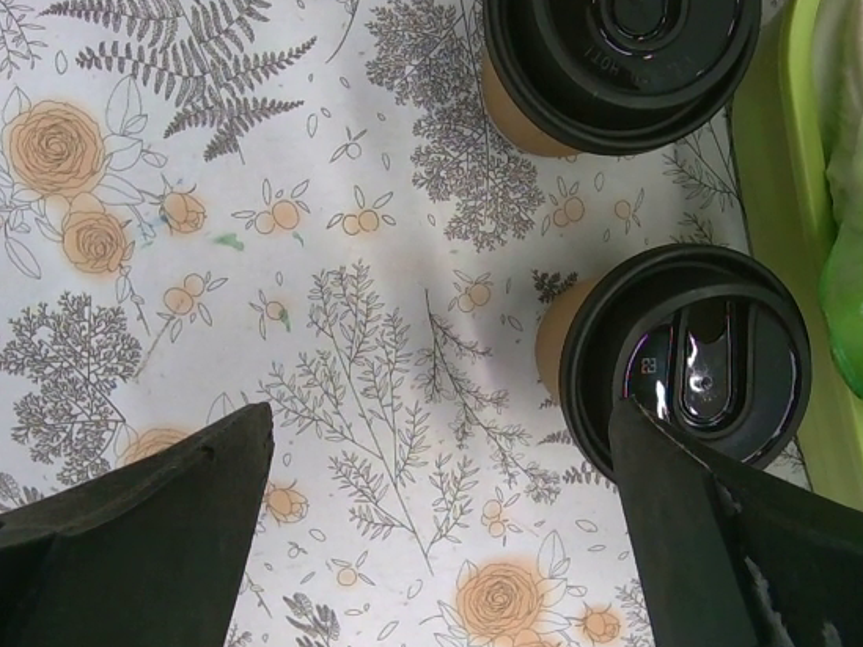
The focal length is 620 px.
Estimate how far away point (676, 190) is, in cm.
29.6
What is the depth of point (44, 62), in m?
0.255
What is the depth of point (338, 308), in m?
0.282
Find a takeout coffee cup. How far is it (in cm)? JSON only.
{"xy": [692, 332], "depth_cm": 19.4}
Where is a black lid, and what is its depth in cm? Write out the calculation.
Pixel: (620, 52)
Endpoints: (491, 54), (750, 54)
Apparent size = 750 - 491 = 259 px
Physical size: about 8.3 cm
Depth = focal length * physical size / apparent size = 620 * 8.3 / 259 = 19.9 cm
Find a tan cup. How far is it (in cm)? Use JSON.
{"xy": [557, 314], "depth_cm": 25.9}
